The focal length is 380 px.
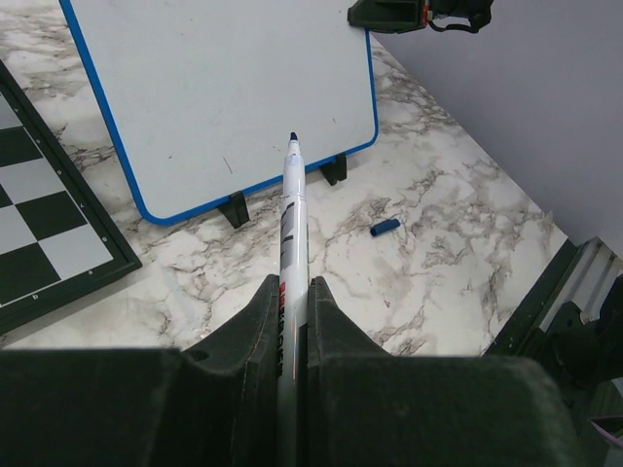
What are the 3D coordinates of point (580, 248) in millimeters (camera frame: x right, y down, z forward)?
(465, 18, 657)

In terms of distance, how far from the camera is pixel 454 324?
1.387ft

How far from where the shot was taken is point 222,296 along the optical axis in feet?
1.08

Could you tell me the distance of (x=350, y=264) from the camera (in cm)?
40.8

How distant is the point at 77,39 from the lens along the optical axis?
26.4cm

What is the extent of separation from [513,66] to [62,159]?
2.207 feet

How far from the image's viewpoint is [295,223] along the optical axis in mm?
133

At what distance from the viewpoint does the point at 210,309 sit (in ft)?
1.04

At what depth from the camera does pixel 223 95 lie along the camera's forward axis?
336 mm

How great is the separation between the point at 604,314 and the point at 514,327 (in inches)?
3.84

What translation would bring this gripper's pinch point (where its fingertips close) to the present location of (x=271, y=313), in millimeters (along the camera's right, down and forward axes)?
(-6, 2, -44)

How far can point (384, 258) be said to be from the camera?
0.43 m

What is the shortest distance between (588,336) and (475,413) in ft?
1.60

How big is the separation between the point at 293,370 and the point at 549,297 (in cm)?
54.8

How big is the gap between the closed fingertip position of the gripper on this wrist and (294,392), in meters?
0.06

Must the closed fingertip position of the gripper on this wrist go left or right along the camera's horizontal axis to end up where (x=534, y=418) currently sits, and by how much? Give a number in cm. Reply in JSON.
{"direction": "right", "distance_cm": 2.5}

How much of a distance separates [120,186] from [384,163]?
1.099 feet

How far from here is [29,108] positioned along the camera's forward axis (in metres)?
0.32

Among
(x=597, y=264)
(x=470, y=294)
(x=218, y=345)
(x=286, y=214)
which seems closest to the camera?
(x=218, y=345)

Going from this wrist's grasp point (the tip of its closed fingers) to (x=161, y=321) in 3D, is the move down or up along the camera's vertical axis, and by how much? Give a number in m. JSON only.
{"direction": "down", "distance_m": 0.047}

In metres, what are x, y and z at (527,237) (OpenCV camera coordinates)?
(0.328, 0.000, 0.582)

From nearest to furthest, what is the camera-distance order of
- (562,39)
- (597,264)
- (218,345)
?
(218,345), (562,39), (597,264)

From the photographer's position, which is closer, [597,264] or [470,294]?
[470,294]

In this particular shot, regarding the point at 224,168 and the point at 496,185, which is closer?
the point at 224,168

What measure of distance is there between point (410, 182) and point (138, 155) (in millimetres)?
357

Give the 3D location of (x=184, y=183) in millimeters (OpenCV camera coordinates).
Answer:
(-114, -48, 333)

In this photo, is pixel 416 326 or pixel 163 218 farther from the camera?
pixel 416 326
